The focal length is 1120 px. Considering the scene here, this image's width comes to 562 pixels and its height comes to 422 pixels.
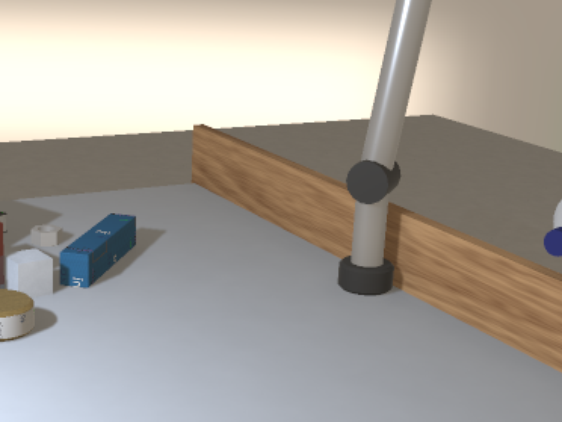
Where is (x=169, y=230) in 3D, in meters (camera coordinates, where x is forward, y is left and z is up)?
(1.680, 0.166, -0.029)

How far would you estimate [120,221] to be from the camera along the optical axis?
1.555m

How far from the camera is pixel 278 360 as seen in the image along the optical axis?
1.227 metres

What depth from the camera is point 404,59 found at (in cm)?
137.2

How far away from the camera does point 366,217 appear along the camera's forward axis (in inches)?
56.45

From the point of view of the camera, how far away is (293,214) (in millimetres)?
1691

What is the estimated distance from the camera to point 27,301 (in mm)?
1261

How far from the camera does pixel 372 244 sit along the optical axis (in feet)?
4.732

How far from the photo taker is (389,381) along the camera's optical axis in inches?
46.77

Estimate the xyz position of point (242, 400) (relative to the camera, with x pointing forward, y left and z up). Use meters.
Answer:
(1.125, 0.039, -0.190)

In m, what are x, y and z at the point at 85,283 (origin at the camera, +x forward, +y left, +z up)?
(1.415, 0.247, -0.091)

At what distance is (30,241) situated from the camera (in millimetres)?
1582
